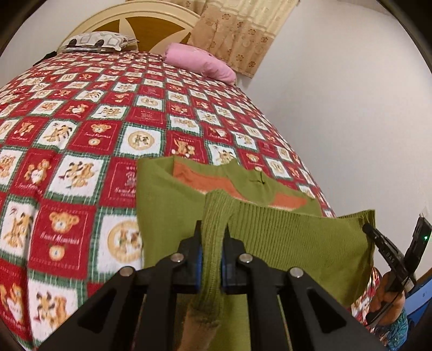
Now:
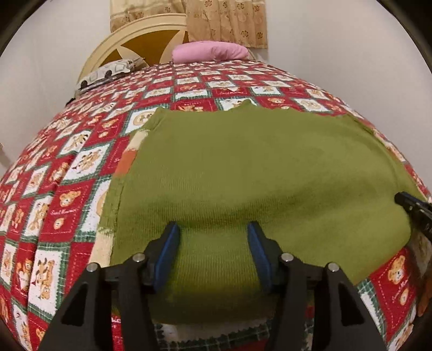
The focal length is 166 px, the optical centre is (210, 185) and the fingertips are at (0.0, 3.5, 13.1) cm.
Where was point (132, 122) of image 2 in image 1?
[127, 139]
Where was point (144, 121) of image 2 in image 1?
[140, 145]
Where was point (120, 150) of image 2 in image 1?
[118, 177]
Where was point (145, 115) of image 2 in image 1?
[141, 136]
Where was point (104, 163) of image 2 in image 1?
[102, 188]
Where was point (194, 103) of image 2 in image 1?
[188, 140]
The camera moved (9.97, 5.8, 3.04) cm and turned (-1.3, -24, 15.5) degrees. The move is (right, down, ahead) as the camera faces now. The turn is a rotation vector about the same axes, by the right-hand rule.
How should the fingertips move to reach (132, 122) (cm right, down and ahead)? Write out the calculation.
Match in image 1: (127, 139)
Lens distortion: significant, but it mostly cancels in the depth
Corrected for the turn = (127, 139) rotated by (1.3, 24, -15.5) degrees = (193, 153)
Parallax in x = 193 - 132 = 61 px
Pixels from centre = 193 - 210 = -17 px
Depth = (focal length * move right - pixels from centre * move ahead) / parallax = (166 * 9.97 - (-17) * 3.04) / 61 = (1655.02 - (-51.68)) / 61 = 1706.7 / 61 = 28.0 cm
Right of the camera ≈ -15.1 cm
Down from the camera ≈ -12.3 cm
From the fingertips = (right, down, depth) - fingertips = (-15.1, -12.3, 28.0) - (0.0, 3.5, 13.1) = (-15.1, -15.8, 14.9) cm
Would closing now pinch that exact spot? no
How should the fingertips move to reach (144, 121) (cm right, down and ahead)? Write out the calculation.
Match in image 1: (140, 145)
Lens distortion: significant, but it mostly cancels in the depth
Corrected for the turn = (140, 145) rotated by (1.3, 24, -15.5) degrees = (205, 154)
Parallax in x = 205 - 144 = 61 px
Pixels from centre = 205 - 210 = -5 px
Depth = (focal length * move right - pixels from centre * move ahead) / parallax = (166 * 9.97 - (-5) * 3.04) / 61 = (1655.02 - (-15.2)) / 61 = 1670.22 / 61 = 27.4 cm
Right of the camera ≈ -12.4 cm
Down from the camera ≈ -12.0 cm
From the fingertips = (right, down, depth) - fingertips = (-12.4, -12.0, 27.4) - (0.0, 3.5, 13.1) = (-12.4, -15.5, 14.3) cm
Would closing now pinch that exact spot? no
